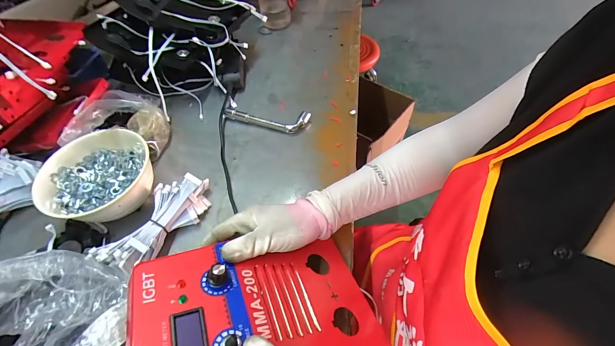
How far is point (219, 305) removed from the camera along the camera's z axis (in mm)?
252

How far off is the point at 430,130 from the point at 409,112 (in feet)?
2.811

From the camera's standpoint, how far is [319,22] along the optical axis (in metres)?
0.780

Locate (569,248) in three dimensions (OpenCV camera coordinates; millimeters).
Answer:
(153, 44, 165)

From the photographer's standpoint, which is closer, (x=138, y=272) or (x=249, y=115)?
(x=138, y=272)

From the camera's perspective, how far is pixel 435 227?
0.285 metres

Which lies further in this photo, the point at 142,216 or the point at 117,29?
the point at 117,29

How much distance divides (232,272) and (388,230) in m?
0.356

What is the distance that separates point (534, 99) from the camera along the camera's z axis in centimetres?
23.1

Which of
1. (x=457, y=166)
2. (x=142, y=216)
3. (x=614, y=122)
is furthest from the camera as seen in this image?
(x=142, y=216)

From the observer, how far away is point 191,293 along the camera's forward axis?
254 millimetres

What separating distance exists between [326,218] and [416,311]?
13.1 cm

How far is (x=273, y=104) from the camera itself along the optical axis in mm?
570

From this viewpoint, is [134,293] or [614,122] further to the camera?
[134,293]

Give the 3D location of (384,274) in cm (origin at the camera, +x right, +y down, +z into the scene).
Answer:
(13.2, 17.4, 49.1)

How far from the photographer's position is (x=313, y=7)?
32.21 inches

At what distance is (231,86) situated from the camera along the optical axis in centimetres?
60.8

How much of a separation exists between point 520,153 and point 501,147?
41mm

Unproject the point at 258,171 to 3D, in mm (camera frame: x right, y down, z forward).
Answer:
(-82, -2, 479)

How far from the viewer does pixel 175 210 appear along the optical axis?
41.2cm

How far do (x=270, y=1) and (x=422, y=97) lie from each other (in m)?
1.274

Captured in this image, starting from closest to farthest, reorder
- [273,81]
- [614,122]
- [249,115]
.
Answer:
1. [614,122]
2. [249,115]
3. [273,81]

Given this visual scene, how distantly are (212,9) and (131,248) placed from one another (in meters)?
0.487
